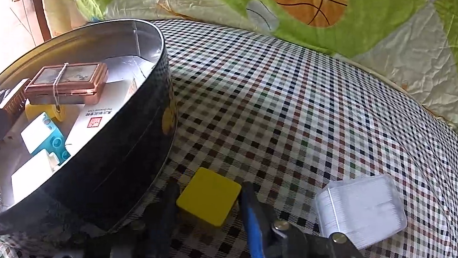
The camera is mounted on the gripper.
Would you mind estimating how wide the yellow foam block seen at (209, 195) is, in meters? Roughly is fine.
approx. 0.03 meters
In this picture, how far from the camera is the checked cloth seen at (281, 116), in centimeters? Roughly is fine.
approx. 19 centimeters
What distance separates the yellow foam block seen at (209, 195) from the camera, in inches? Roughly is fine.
approx. 4 inches
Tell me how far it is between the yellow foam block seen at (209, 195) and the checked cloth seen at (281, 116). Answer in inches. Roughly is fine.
approx. 5 inches
